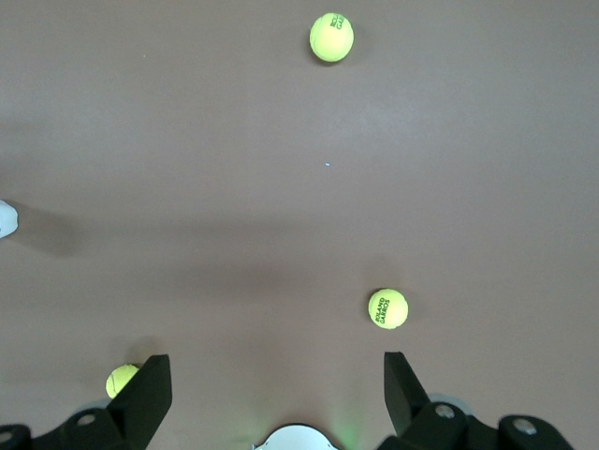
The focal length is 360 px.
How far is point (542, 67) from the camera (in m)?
0.589
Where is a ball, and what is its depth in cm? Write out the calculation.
Location: (331, 33)
Opposite edges: (310, 37), (353, 37)
Size in pixels = 353 - 310 = 43 px
Actual size ≈ 6.6 cm
Depth = focal length × actual size / size in pixels = 360 × 6.6 / 43 = 55.3 cm
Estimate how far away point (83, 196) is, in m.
0.664
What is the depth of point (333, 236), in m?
0.657
